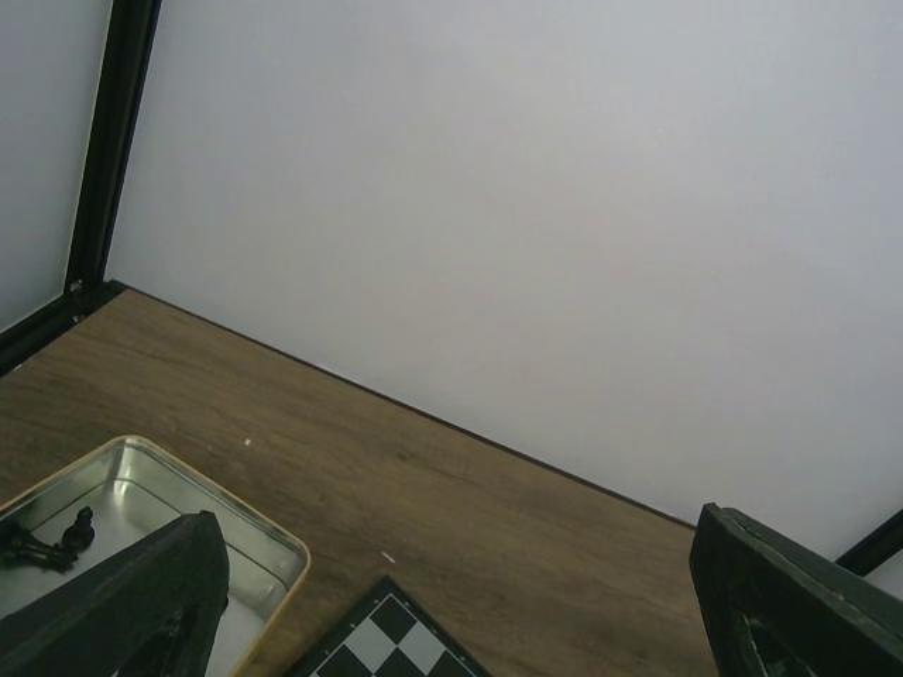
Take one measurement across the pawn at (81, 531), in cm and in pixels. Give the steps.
Real size ≈ 2.7 cm
Edge pixels: (69, 549), (92, 517)
Size in the image = √((92 − 69)² + (549 − 517)²) = 39 px
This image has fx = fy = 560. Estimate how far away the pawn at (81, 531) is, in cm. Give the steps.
Depth = focal length × real size / size in the image = 560 × 2.7 / 39 = 38.8 cm
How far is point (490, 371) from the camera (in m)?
0.737
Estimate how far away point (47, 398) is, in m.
0.487
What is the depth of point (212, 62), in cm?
56.9
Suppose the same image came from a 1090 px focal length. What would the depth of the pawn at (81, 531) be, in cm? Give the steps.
Depth = focal length × real size / size in the image = 1090 × 2.7 / 39 = 75.5 cm
